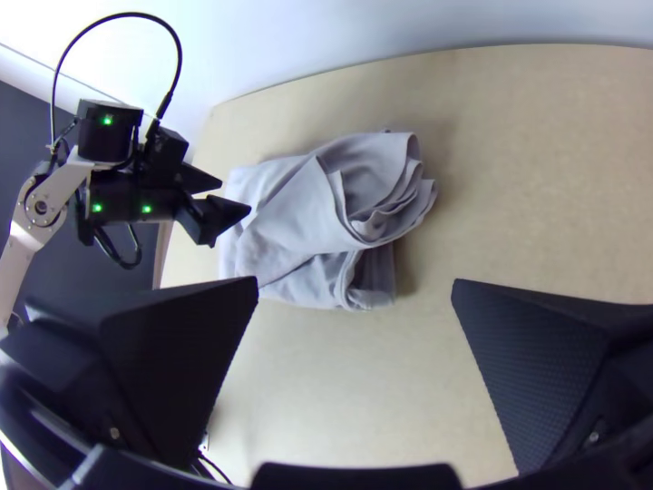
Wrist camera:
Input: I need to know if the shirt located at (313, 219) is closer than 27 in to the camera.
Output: yes
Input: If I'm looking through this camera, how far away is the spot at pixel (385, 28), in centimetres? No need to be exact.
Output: That's 33 cm.
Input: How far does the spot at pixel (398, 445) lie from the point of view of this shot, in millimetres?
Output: The depth is 263 mm.
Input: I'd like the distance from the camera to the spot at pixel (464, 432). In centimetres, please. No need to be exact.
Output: Depth: 23 cm.
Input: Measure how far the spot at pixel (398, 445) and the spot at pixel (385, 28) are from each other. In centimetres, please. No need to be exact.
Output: roughly 49 cm
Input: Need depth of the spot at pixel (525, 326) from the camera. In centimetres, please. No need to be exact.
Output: 6 cm, roughly.
